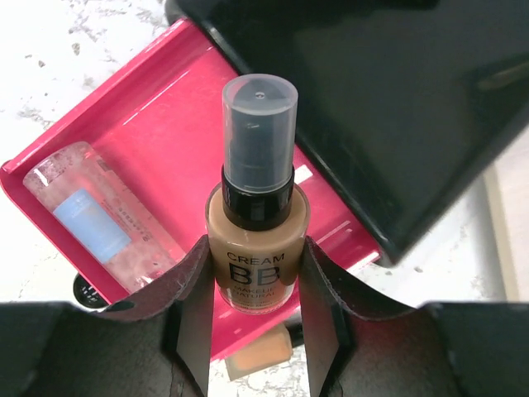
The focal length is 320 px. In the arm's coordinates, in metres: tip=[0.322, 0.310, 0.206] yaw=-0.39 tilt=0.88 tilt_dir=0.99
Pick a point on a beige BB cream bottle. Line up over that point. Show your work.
Beige BB cream bottle: at (258, 212)
Going straight down, the gripper lands at: (256, 242)
Gap right in the picture: about -0.010 m
Gap up in the picture: about 0.016 m
Picture right, in the arm's axes = (cos(yaw), sin(yaw)) = (cos(-0.39), sin(-0.39)) = (0.925, -0.380)
Picture up, in the arm's axes = (-sin(yaw), cos(yaw)) = (0.380, 0.925)
Move = gap right * picture right + gap up * picture up = -0.010 * (0.925, -0.380) + 0.016 * (0.380, 0.925) = (-0.003, 0.019) m
Target = tip + move = (0.322, 0.310) + (-0.003, 0.019) = (0.319, 0.329) m
Length of the move = sqrt((-0.003)^2 + 0.019^2) = 0.019 m
Already lined up (within 0.02 m)? 0.019 < 0.02, so yes
